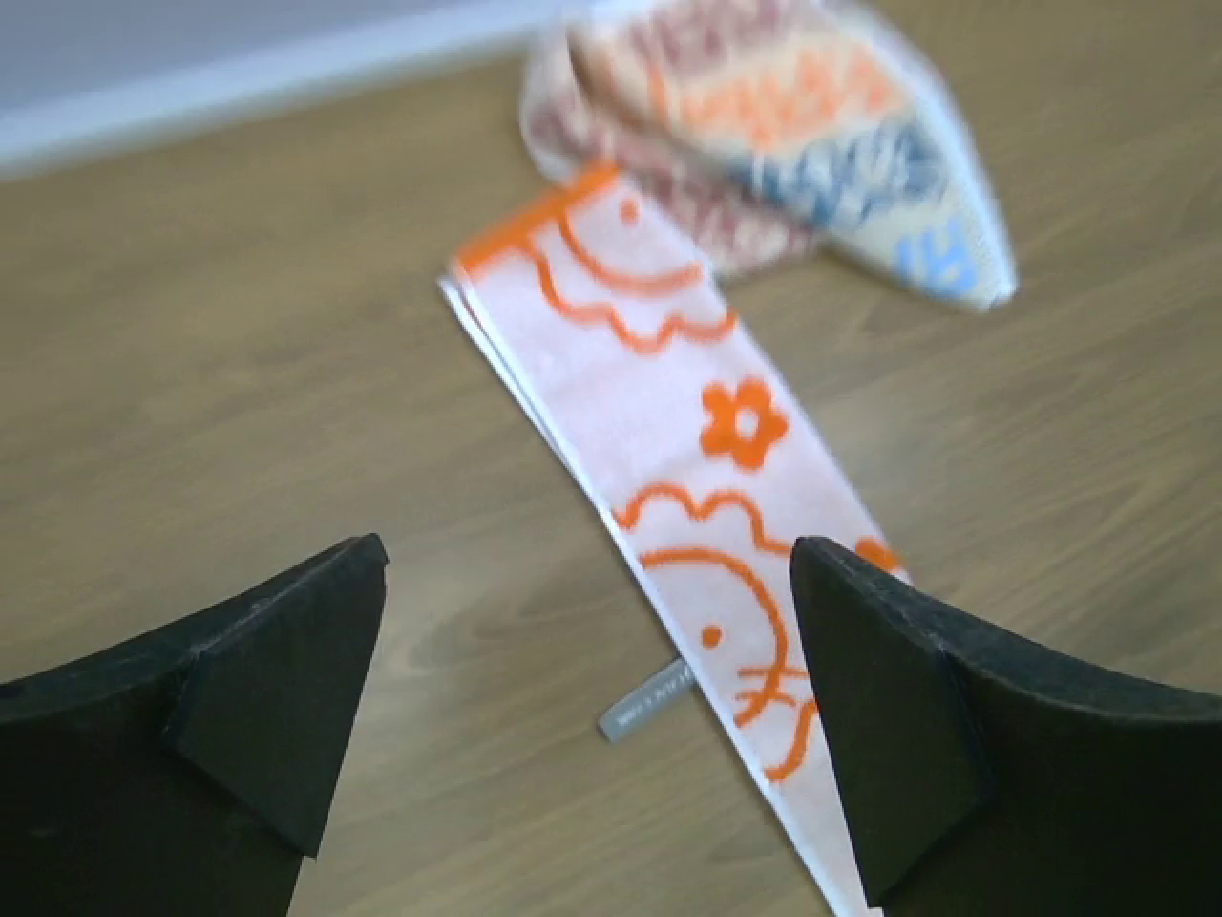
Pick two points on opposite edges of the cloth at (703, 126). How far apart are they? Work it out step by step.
True size ≈ 26.2 cm
Edge pixels: (524, 99), (981, 168)
Apparent size = √((981 - 524)² + (168 - 99)²) = 462 px
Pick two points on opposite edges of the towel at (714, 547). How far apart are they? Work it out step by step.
True size ≈ 12.2 cm
Edge pixels: (645, 592), (838, 469)
Apparent size = √((838 - 645)² + (592 - 469)²) = 229 px
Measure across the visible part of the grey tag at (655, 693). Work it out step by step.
True size ≈ 5.3 cm
Edge pixels: (604, 732), (691, 667)
Apparent size = √((691 - 604)² + (732 - 667)²) = 109 px
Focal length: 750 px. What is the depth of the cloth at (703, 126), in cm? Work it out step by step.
Distance = focal length × true size / apparent size = 750 × 26.2 / 462 = 42.5 cm
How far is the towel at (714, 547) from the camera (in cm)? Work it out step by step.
Distance = focal length × true size / apparent size = 750 × 12.2 / 229 = 40.0 cm
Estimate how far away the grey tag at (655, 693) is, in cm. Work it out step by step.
Distance = focal length × true size / apparent size = 750 × 5.3 / 109 = 36.5 cm
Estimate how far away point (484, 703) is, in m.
0.36
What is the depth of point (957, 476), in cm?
41.3
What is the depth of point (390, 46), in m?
0.42
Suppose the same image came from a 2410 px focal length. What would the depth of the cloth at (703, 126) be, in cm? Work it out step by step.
Distance = focal length × true size / apparent size = 2410 × 26.2 / 462 = 136.7 cm
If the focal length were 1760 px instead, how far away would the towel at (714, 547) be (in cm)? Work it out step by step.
Distance = focal length × true size / apparent size = 1760 × 12.2 / 229 = 93.8 cm
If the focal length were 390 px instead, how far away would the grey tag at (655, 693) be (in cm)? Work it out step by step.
Distance = focal length × true size / apparent size = 390 × 5.3 / 109 = 19.0 cm
